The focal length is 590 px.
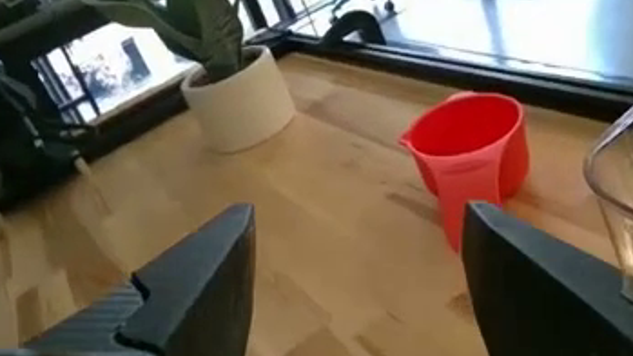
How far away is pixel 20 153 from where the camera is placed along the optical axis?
0.680m

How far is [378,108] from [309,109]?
0.087 meters

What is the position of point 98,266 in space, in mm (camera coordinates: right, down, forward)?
(-182, 73, 498)

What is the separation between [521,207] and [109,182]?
453 millimetres

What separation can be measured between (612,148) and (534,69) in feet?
0.916

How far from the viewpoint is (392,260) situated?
371 millimetres

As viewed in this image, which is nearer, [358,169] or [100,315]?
[100,315]

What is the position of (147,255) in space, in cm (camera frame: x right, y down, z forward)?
(-13.8, 6.2, 48.7)

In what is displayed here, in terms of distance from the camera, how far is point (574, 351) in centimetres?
7.3

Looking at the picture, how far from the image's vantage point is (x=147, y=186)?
60.1cm

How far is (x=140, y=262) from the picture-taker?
48.0 centimetres

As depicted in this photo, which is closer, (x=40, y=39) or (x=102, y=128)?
(x=102, y=128)

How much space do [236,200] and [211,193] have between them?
0.126 ft

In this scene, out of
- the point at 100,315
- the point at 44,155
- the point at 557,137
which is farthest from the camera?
the point at 44,155

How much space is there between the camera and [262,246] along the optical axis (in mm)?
437

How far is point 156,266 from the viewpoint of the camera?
0.079 meters

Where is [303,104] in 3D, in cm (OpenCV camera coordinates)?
(-1.4, -8.0, 63.6)

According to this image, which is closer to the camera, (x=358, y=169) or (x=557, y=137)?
(x=557, y=137)

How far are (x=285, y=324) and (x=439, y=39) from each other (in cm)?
277.7

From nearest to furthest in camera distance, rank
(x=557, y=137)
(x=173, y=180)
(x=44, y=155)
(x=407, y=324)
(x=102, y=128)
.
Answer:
(x=407, y=324)
(x=557, y=137)
(x=173, y=180)
(x=44, y=155)
(x=102, y=128)

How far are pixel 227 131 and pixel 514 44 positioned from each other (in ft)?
7.451

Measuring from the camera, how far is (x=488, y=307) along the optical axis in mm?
96

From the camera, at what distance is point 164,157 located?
654 millimetres
